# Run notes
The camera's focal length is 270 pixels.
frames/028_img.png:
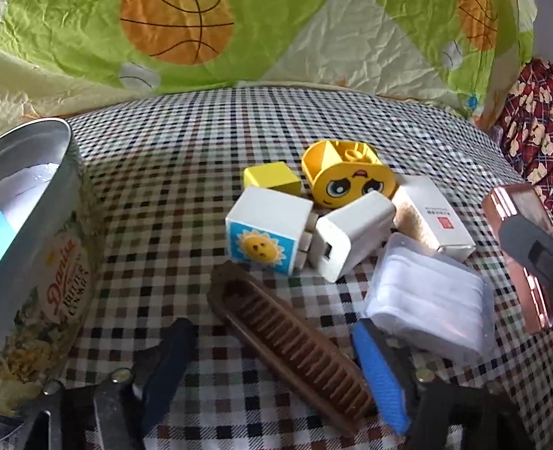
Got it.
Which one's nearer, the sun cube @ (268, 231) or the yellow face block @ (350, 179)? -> sun cube
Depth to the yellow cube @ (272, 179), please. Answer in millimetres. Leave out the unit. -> 158
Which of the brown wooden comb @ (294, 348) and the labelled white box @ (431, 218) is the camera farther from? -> labelled white box
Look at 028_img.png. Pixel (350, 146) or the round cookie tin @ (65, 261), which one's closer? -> round cookie tin @ (65, 261)
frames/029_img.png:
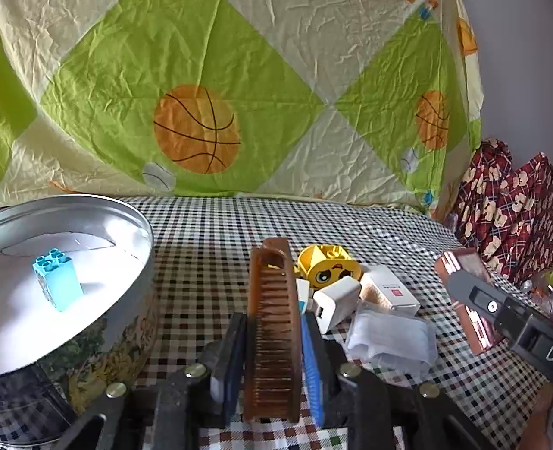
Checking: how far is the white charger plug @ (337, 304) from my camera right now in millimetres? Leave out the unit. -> 200
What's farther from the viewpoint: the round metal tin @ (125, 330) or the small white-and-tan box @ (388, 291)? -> small white-and-tan box
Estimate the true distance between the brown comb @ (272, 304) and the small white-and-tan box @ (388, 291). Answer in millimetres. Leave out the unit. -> 168
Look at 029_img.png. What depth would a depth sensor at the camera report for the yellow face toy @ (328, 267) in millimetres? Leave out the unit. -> 255
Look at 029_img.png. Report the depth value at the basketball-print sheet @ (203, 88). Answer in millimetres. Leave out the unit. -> 387
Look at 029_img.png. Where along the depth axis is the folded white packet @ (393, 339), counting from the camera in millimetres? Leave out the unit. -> 182
